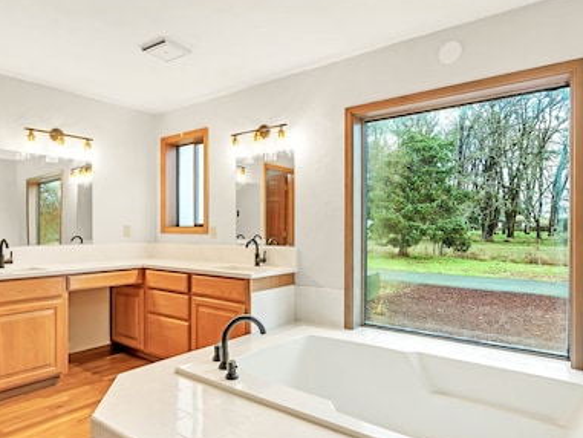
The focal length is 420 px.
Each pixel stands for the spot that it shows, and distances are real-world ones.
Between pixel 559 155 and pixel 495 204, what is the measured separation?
41 centimetres

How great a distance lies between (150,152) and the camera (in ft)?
13.8

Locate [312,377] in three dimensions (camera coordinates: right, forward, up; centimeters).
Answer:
(12, 263, -99)

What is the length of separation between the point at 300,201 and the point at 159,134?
1.86 meters

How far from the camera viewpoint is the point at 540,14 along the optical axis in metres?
2.46

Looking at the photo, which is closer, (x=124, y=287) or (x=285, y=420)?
(x=285, y=420)

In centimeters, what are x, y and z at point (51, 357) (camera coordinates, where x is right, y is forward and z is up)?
(-173, 279, -99)

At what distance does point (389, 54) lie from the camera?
2.92 m

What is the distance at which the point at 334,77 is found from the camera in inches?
124

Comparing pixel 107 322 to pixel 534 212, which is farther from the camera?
pixel 107 322

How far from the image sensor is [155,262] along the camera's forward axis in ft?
11.7

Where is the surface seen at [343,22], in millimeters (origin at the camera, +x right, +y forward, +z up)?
(285, 2583, 1154)

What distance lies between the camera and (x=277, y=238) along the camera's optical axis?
345 cm

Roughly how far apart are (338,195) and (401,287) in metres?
0.78

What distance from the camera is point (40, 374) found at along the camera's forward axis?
2.73 metres

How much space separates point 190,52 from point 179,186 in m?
1.60

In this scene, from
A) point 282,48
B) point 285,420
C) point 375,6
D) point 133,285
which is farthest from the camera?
point 133,285

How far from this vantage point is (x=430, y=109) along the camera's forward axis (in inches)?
116

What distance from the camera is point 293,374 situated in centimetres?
253

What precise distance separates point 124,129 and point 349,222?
240 cm

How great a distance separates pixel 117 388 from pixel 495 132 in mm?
2555

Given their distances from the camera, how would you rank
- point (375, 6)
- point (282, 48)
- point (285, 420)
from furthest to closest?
point (282, 48) → point (375, 6) → point (285, 420)
